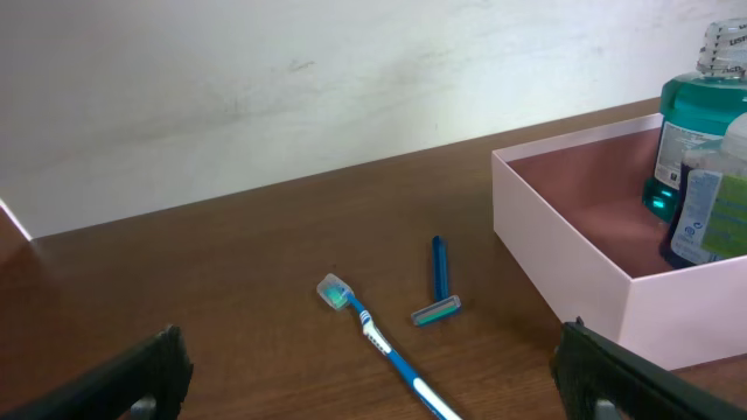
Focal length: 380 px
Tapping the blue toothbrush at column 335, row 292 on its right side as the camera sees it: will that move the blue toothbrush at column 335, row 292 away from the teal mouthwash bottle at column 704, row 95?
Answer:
Yes.
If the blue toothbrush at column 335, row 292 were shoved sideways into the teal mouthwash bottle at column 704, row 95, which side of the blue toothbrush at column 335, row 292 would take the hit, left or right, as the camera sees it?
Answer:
Right.
